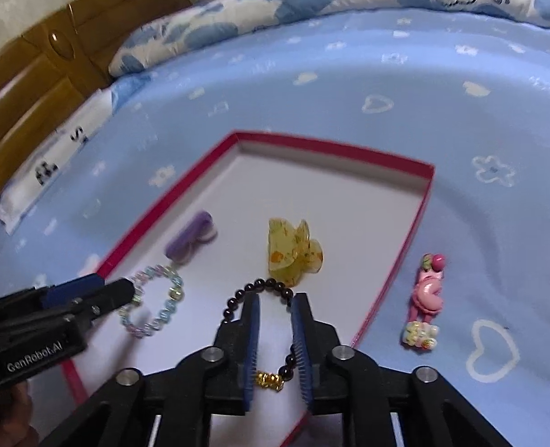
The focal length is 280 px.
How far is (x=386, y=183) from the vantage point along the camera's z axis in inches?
8.23

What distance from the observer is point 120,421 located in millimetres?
43

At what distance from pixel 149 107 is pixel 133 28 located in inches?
36.72

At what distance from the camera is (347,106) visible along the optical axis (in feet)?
0.973

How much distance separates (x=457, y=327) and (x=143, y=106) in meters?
0.751

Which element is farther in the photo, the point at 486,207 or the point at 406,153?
the point at 406,153

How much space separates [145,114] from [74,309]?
56.4 centimetres

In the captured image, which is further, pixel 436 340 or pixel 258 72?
pixel 258 72

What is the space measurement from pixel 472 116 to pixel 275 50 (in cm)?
45.4

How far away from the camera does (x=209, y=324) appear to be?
0.591 ft

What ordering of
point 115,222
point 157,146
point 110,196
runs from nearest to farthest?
point 115,222 → point 110,196 → point 157,146

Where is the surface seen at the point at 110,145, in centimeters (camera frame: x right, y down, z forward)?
(-37.0, -17.8, 53.3)

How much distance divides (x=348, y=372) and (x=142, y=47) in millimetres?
1315

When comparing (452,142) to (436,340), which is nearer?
(436,340)

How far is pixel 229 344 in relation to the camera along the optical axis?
3.21 inches

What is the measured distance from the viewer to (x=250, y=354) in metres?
0.078

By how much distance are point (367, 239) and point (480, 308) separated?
91 millimetres

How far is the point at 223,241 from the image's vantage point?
228 mm

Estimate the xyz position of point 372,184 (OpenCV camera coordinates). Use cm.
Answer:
(7.9, -3.1, 21.3)

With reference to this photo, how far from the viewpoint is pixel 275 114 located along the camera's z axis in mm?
337

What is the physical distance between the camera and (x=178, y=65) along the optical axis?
778 millimetres

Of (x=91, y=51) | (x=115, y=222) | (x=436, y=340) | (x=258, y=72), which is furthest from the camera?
(x=91, y=51)

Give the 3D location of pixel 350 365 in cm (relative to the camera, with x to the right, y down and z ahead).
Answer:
(2.1, 4.0, 6.9)
